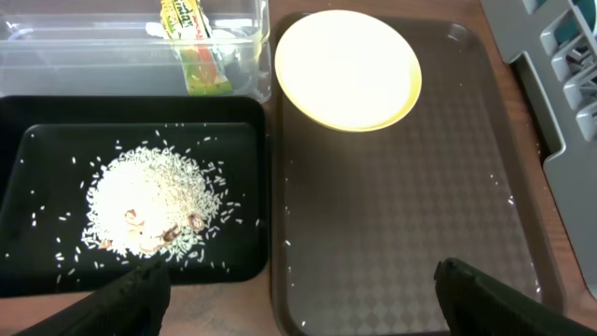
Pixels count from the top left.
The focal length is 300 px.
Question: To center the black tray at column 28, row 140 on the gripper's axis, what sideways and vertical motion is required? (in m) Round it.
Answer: left: 0.29m, down: 0.04m

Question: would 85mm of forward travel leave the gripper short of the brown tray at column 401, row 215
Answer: yes

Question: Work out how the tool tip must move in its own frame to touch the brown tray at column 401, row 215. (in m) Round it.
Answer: right: 0.11m, down: 0.12m, forward: 0.21m

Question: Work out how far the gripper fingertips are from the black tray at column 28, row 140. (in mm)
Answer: 372mm

